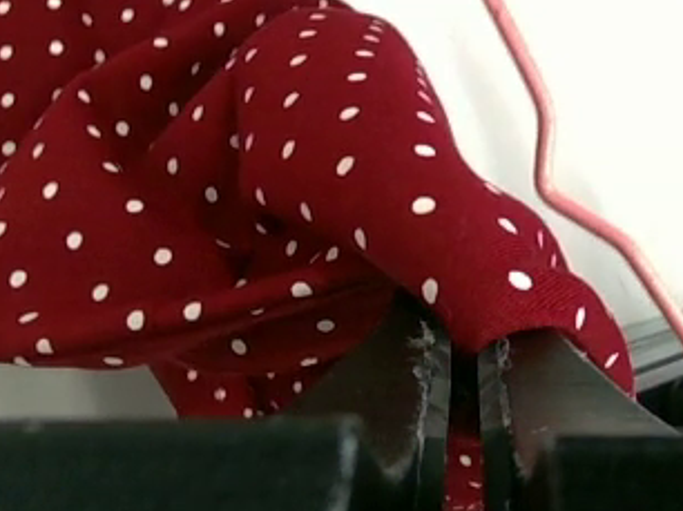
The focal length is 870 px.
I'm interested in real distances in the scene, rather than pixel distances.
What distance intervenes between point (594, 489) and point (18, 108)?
0.791 ft

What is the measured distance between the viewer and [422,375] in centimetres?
9.4

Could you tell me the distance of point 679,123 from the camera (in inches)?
26.21

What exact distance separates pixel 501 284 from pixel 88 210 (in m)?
0.127

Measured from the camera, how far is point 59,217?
8.42 inches

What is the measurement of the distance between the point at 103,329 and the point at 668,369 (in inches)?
17.76

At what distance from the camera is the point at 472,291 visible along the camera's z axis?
0.114 meters

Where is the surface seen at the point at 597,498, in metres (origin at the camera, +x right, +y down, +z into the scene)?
(0.010, 0.009, 0.034)

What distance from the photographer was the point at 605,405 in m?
0.084

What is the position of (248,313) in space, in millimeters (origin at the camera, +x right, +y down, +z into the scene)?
(-18, 11, 179)

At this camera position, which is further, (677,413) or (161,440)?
(677,413)

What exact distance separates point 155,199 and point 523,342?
127 millimetres

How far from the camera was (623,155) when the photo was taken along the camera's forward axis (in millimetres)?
622

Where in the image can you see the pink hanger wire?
(494, 21)

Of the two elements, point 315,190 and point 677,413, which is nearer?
point 315,190

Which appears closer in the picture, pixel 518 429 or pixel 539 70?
pixel 518 429

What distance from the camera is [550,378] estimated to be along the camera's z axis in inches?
3.64

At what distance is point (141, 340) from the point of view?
0.199 meters
